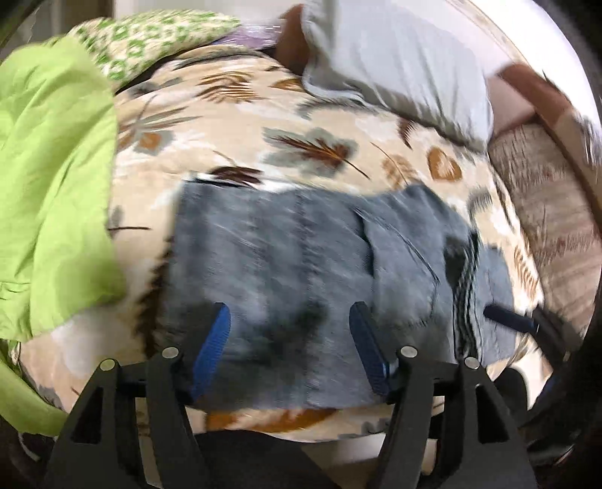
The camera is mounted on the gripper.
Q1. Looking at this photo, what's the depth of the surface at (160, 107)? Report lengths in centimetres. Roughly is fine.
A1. 28

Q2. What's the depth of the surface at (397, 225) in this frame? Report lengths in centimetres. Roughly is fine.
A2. 24

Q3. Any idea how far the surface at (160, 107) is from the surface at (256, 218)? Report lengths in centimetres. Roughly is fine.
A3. 29

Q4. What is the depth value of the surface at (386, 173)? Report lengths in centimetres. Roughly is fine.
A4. 33

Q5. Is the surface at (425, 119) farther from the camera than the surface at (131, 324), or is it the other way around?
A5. surface at (425, 119)

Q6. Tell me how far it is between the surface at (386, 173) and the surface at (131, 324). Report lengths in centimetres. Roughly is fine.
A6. 38

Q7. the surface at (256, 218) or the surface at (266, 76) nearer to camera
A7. surface at (256, 218)

